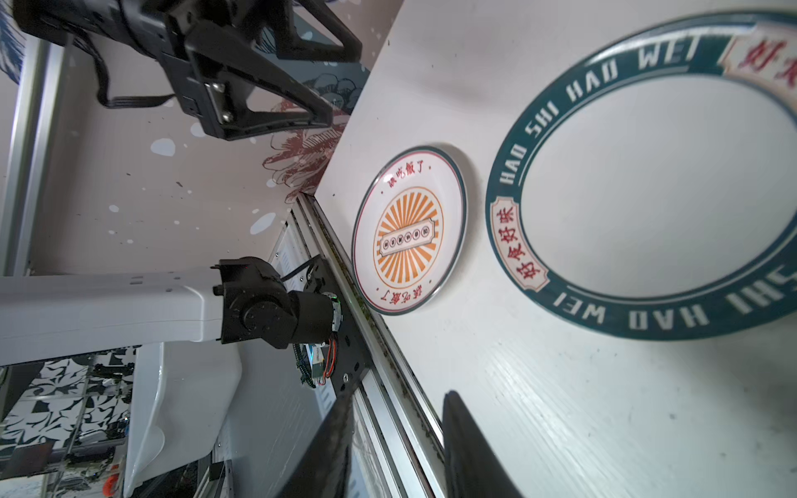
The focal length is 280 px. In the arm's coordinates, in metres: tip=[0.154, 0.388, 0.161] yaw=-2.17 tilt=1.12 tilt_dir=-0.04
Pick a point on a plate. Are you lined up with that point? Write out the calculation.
Plate: pixel (413, 208)
Where the gripper would land, going straight down: (557, 387)
Offset right in the image ≈ -0.113 m
Offset up in the image ≈ 0.170 m
Image right, in the arm's axes = (cos(yaw), sin(yaw)) = (cos(-2.17), sin(-2.17)) = (-0.564, -0.826)
Image up, in the arm's axes = (-sin(yaw), cos(yaw)) = (0.826, -0.564)
Move = offset right × image right + offset up × image up = -0.113 × (-0.564, -0.826) + 0.170 × (0.826, -0.564) = (0.204, -0.003) m
Goal = tip + move = (0.154, 0.388) + (0.204, -0.003) = (0.358, 0.385) m
Length of the move = √(0.204² + (-0.003)²) = 0.204 m
Lined up (within 0.02 m)? 0.204 ≥ 0.02, so no
